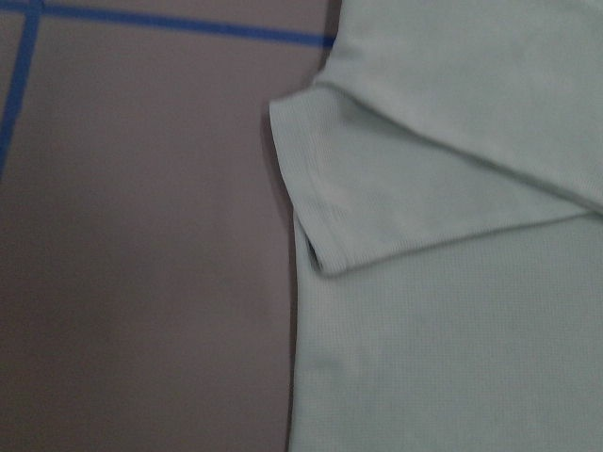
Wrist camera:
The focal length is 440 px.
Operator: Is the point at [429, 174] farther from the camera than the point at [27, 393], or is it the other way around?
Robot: The point at [429, 174].
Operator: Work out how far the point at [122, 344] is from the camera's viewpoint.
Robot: 25.3 cm.
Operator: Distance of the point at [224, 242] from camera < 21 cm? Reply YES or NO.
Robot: NO.
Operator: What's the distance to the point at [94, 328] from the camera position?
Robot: 25.3 cm.
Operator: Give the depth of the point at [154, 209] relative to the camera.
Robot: 26.8 cm.
